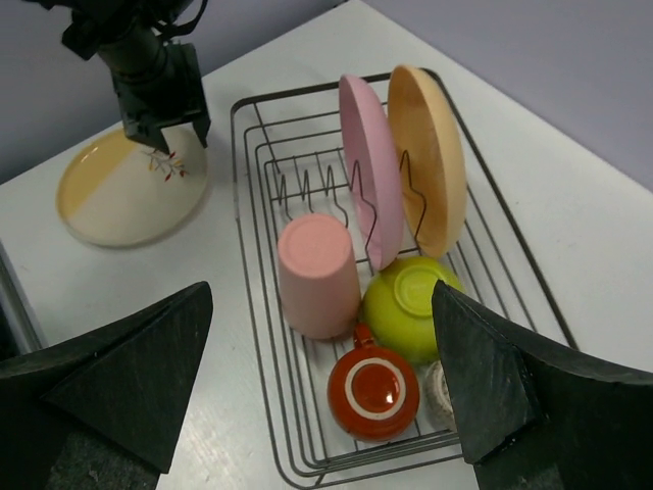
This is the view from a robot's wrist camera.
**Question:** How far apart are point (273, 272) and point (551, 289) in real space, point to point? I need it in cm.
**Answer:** Somewhere around 32.4 cm.

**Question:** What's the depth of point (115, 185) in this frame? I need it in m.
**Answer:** Its depth is about 0.558 m.

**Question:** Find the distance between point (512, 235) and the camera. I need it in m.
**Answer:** Estimated at 0.492 m.

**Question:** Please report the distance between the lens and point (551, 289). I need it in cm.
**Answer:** Roughly 45.9 cm.

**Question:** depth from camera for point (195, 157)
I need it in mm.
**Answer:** It's about 572 mm away.

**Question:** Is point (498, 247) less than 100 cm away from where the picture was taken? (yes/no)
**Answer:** Yes

